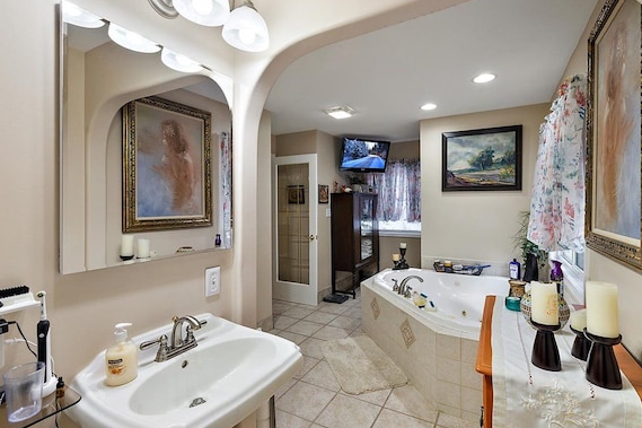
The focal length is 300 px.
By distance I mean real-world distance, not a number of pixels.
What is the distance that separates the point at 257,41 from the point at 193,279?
3.52 feet

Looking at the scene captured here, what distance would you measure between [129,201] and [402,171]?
14.5ft

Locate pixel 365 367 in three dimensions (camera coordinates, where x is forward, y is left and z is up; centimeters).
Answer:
(262, -39, -131)

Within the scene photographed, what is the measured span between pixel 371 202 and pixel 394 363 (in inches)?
108

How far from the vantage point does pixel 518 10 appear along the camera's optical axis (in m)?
1.56

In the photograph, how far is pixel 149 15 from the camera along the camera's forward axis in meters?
1.17

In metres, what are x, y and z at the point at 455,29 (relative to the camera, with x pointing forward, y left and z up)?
(1.75, -0.81, 1.10)

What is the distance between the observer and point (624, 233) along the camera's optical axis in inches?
42.6

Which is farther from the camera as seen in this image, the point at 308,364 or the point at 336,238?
the point at 336,238

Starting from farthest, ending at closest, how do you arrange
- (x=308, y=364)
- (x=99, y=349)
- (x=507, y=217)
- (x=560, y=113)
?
(x=507, y=217) > (x=308, y=364) > (x=560, y=113) > (x=99, y=349)

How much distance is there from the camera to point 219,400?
93 cm

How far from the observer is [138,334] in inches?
47.5

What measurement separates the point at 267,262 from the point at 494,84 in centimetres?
292

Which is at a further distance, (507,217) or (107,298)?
(507,217)

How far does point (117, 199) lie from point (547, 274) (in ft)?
11.9

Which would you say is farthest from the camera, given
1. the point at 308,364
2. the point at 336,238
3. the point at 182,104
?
the point at 336,238

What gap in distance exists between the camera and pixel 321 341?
3.14 meters

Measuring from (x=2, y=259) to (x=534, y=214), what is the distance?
2657 mm

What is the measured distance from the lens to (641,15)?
95 cm

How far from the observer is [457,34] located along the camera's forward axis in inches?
70.8

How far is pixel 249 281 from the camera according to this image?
5.24 ft

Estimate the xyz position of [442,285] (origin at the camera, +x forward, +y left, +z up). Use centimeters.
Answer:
(339, -139, -80)

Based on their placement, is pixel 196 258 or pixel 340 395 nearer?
pixel 196 258
